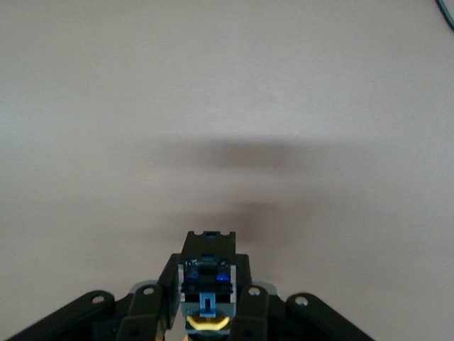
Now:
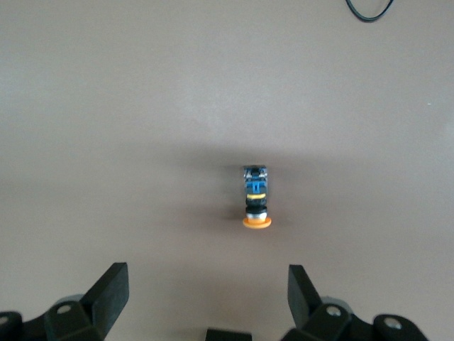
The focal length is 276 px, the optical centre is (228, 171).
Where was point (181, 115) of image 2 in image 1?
[227, 182]
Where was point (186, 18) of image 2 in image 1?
[227, 57]
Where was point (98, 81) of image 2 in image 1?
[118, 146]
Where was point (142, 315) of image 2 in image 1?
out of view
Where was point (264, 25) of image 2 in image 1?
[332, 59]
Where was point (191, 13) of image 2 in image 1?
[233, 50]
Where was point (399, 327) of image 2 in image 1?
on the gripper
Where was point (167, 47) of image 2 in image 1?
[204, 96]
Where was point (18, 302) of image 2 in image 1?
out of view
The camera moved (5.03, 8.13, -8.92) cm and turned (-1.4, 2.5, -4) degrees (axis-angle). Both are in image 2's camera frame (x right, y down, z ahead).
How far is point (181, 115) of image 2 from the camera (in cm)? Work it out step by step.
Match in image 1: (227, 182)
Lens distortion: small
With the camera's turn undone = (227, 182) rotated by (1.4, -2.5, 4) degrees = (214, 175)
Shift in y = 175 − 115 = 60 px
Pixels from centre = 175 − 171 = 4 px
Depth = (focal length × move down − pixels from centre × move ahead) / shift = (276 × 8.13 − 4 × (-8.92)) / 60 = (2243.88 − (-35.68)) / 60 = 2279.56 / 60 = 38.0 cm
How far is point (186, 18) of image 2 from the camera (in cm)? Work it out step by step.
Match in image 1: (227, 57)
Lens distortion: small
With the camera's turn undone = (227, 57) rotated by (1.4, -2.5, 4) degrees = (223, 49)
Shift in x = 223 − 186 = 37 px
Pixels from centre = 223 − 228 = -5 px
Depth = (focal length × move right − pixels from centre × move ahead) / shift = (276 × 5.03 − (-5) × (-8.92)) / 37 = (1388.28 − 44.6) / 37 = 1343.68 / 37 = 36.3 cm
